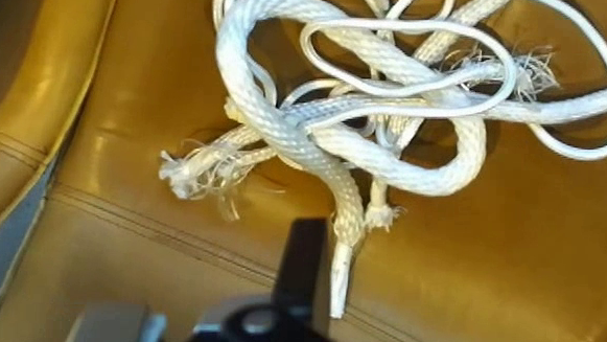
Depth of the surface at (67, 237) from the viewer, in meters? About 0.518 meters.
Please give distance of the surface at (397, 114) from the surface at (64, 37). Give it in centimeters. About 21.8 centimeters.
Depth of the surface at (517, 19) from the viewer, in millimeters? About 460 millimeters.
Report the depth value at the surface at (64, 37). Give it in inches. About 20.1 inches.
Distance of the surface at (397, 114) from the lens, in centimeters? About 48.8 centimeters.
